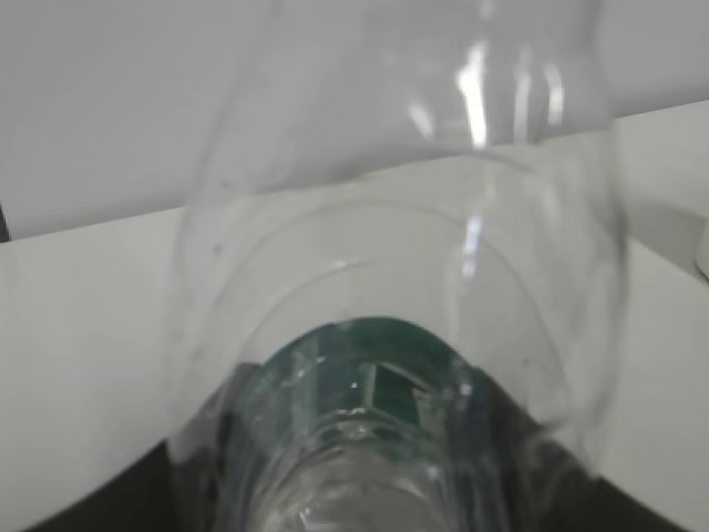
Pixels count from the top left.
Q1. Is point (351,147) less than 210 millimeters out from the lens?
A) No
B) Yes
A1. A

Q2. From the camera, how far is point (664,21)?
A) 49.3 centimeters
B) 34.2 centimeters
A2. A

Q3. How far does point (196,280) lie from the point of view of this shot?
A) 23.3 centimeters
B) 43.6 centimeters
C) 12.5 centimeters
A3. A

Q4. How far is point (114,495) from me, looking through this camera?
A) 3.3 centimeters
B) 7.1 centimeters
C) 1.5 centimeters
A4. B

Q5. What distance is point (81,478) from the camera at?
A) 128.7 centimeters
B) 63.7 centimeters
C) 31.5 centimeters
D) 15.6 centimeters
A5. D

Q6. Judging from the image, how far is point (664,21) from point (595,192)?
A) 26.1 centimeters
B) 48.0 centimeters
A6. A

